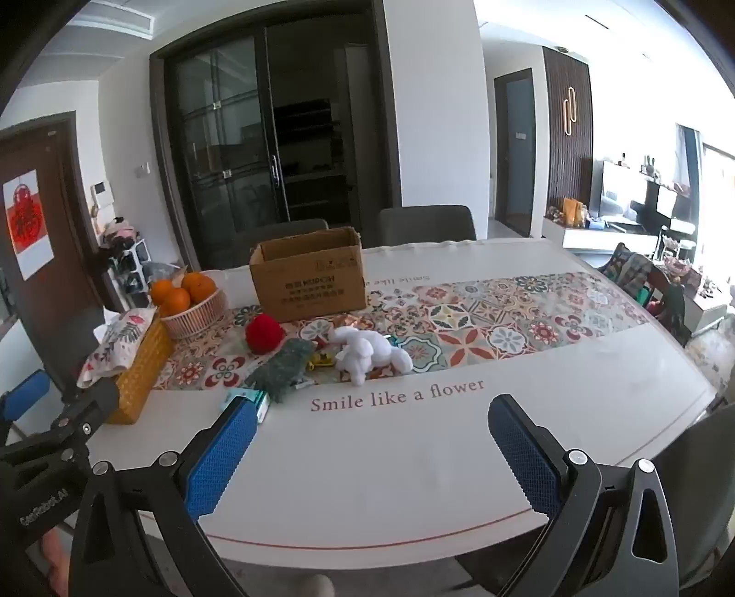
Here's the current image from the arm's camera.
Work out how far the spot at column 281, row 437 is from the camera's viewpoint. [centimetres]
~37.4 centimetres

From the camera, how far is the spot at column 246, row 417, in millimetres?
~98 millimetres

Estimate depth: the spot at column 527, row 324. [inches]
~21.2 inches

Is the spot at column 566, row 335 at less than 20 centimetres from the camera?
no

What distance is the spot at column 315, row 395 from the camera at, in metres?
~0.440 metres

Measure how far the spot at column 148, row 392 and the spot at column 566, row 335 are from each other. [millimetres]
~889 millimetres

